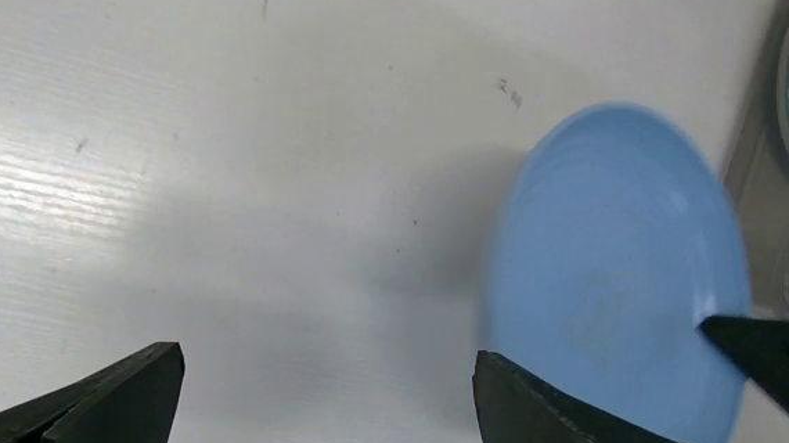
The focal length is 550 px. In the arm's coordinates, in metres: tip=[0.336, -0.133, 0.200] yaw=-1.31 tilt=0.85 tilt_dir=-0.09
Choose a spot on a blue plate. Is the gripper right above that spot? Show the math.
Blue plate: at (616, 314)
Going straight down, the gripper lands at: (222, 296)
Error right in the image ≈ 0.182 m
Error up in the image ≈ -0.004 m
Image right, in the arm's axes = (cos(yaw), sin(yaw)) = (cos(-1.31), sin(-1.31)) = (0.258, -0.966)
Image up, in the arm's axes = (-sin(yaw), cos(yaw)) = (0.966, 0.258)
Move = error right × image right + error up × image up = 0.182 × (0.258, -0.966) + (-0.004) × (0.966, 0.258) = (0.043, -0.177) m
Goal = tip + move = (0.336, -0.133) + (0.043, -0.177) = (0.379, -0.310) m
Length of the move = √(0.043² + (-0.177)²) = 0.182 m
Lined up (within 0.02 m)? 0.182 ≥ 0.02, so no
